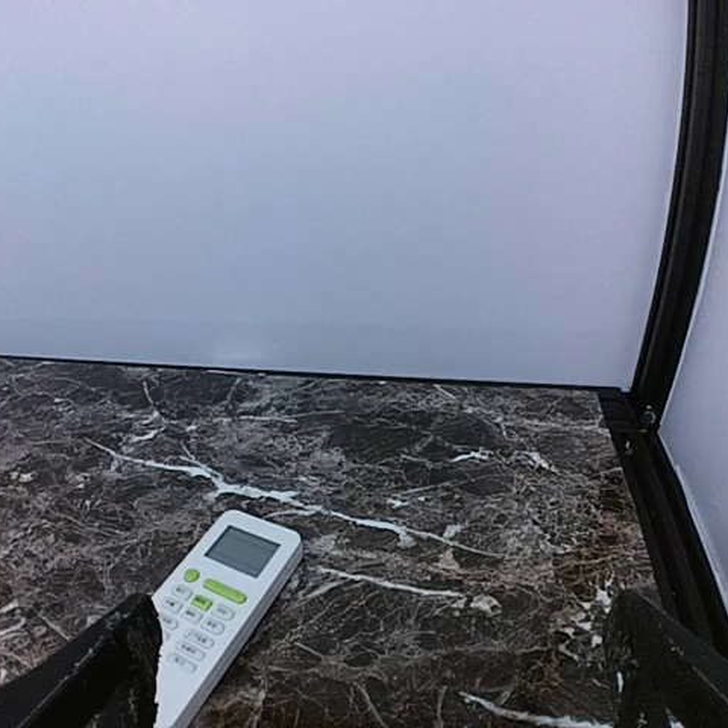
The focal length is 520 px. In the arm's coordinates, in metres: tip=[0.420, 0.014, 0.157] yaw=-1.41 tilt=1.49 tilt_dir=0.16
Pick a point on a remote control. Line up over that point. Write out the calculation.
Remote control: pixel (220, 608)
Where the gripper would land: below the picture
Error right in the picture: about -0.084 m
Error up in the picture: about 0.090 m
Picture right, in the arm's axes = (cos(yaw), sin(yaw)) = (cos(-1.41), sin(-1.41)) = (0.160, -0.987)
Picture up, in the arm's axes = (-sin(yaw), cos(yaw)) = (0.987, 0.160)
Move = error right * picture right + error up * picture up = -0.084 * (0.160, -0.987) + 0.090 * (0.987, 0.160) = (0.075, 0.097) m
Goal = tip + move = (0.420, 0.014) + (0.075, 0.097) = (0.495, 0.111) m
Length of the move = sqrt(0.075^2 + 0.097^2) = 0.123 m
Lined up before moving (within 0.02 m)? 0.123 >= 0.02, so no
